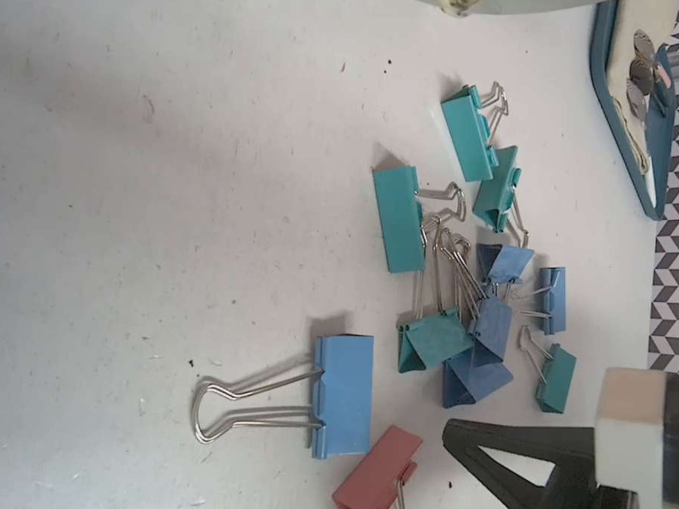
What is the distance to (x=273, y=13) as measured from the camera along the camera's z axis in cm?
21.8

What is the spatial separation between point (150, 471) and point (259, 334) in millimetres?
61

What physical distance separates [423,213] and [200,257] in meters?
0.148

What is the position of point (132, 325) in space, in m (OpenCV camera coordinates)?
(-0.069, 0.023, 0.176)

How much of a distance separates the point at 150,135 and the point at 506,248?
0.796 feet

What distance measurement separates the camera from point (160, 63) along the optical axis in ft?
0.603

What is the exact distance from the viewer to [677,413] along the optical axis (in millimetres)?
144

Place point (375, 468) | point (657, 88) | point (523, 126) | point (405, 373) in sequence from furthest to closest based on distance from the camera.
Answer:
point (657, 88) → point (523, 126) → point (405, 373) → point (375, 468)

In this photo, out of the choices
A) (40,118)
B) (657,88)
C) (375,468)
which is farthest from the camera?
(657,88)

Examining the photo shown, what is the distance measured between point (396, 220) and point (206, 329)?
0.116 m

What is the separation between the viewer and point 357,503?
23.7 cm

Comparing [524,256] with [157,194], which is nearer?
[157,194]

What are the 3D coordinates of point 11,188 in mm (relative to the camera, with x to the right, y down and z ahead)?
(-92, -17, 152)

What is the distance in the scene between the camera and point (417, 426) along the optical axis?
29.1cm

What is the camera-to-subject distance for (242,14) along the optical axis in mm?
208

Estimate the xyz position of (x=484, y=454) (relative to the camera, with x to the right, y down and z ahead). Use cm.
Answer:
(7.5, 9.7, 25.2)

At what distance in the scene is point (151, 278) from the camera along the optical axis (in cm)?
18.0

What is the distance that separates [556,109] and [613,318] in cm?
25.7

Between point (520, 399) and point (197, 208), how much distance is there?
0.306 m

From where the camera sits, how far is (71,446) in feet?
0.532

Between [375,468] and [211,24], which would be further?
[375,468]

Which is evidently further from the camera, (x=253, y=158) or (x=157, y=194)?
(x=253, y=158)

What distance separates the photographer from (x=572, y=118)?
1.567 feet
